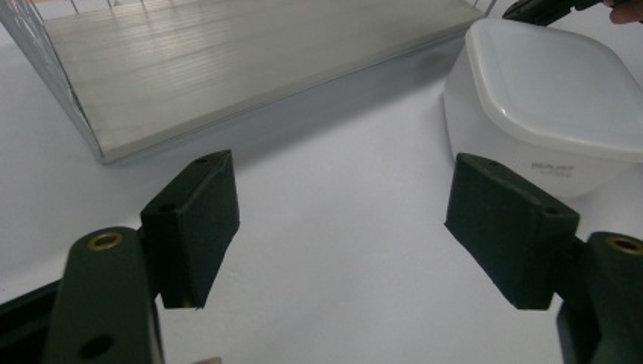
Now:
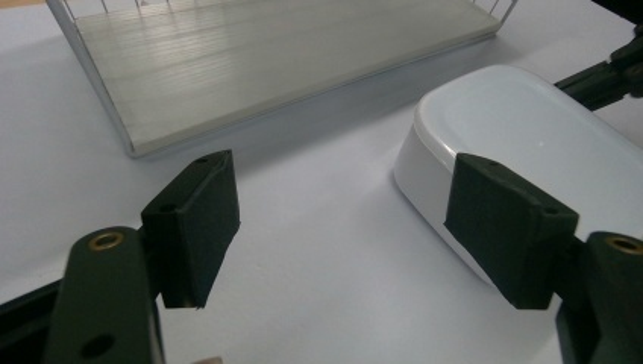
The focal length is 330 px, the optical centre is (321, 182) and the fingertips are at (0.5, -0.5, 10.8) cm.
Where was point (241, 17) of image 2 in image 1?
[220, 15]
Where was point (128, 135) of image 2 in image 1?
[96, 141]
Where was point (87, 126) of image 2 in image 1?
[55, 133]
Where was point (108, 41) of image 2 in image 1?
[78, 44]
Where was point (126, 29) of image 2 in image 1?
[98, 31]
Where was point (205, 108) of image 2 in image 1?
[180, 110]
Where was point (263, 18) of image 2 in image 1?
[241, 16]
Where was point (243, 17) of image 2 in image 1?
[222, 15]
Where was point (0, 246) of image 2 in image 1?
out of view
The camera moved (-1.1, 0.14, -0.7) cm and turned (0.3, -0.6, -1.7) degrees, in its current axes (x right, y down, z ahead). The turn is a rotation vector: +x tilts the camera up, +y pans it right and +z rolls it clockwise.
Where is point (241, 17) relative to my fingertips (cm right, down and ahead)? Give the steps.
In image 1: (220, 15)
Lens distortion: small, but the shift is too small to rely on once the turn is undone
Depth by eye: about 29.9 cm
Right of the camera: about -7.3 cm
Down from the camera: about -15.1 cm
Offset = (right, down, depth) - fingertips = (-7.3, -15.1, 29.9) - (0.5, -0.5, 10.8) = (-7.8, -14.6, 19.1) cm
Between the fingers? no
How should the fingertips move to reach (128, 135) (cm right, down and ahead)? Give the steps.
In image 1: (96, 141)
Lens distortion: small
With the camera's turn undone = (96, 141) rotated by (-0.3, 0.6, 1.7) degrees = (102, 136)
Disparity in x = 102 - 128 = -26 px
Pixels from centre = 102 - 321 = -219 px
Depth = (focal length * move right - pixels from centre * move ahead) / disparity = (330 * (-1.1) - (-219) * (-0.7)) / (-26) = (-363 - 153.3) / (-26) = -516.3 / (-26) = 19.9 cm
Right of the camera = (x - centre x) * depth / focal length = (128 - 321) * 19.9 / 330 = -11.6 cm
Down from the camera = (y - centre y) * depth / focal length = (135 - 182) * 19.9 / 330 = -2.8 cm
Offset = (right, down, depth) - fingertips = (-11.6, -2.8, 19.9) - (0.5, -0.5, 10.8) = (-12.1, -2.3, 9.1) cm
Between the fingers? no
